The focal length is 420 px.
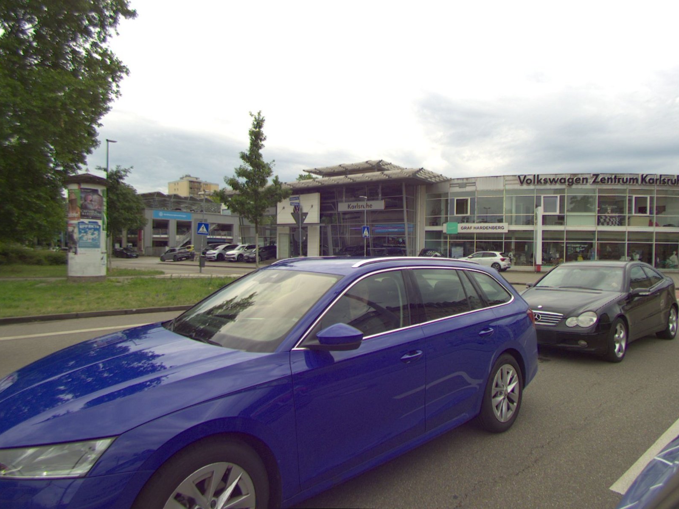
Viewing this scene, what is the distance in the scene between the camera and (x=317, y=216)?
1539 inches

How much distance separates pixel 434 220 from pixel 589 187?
11.9 metres

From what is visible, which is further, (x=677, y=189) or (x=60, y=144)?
(x=677, y=189)

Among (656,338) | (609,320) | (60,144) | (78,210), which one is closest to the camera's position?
(609,320)

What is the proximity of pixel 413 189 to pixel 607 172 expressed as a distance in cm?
1452

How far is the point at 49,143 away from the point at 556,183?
32951 millimetres

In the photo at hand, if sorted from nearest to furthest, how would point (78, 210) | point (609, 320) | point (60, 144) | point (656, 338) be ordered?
point (609, 320) < point (656, 338) < point (78, 210) < point (60, 144)

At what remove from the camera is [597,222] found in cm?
3222

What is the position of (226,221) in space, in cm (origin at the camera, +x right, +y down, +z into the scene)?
(-2106, -585, 7784)

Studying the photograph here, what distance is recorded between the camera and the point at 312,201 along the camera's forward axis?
39535 millimetres

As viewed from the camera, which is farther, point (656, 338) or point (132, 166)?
point (132, 166)

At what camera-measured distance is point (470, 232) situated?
3593 cm

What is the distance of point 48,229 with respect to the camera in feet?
74.7

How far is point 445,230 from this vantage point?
35.5 m

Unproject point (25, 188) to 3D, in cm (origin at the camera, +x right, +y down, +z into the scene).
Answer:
(-1754, -352, 2308)

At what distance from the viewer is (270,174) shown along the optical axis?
53.5 ft

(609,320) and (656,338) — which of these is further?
(656,338)

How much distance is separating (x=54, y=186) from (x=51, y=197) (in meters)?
0.70

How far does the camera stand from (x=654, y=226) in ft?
105

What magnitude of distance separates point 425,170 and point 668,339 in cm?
2554

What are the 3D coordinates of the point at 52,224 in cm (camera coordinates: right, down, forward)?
(-1565, -157, 2258)

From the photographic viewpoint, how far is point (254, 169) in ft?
54.8

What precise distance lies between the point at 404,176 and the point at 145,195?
175 ft
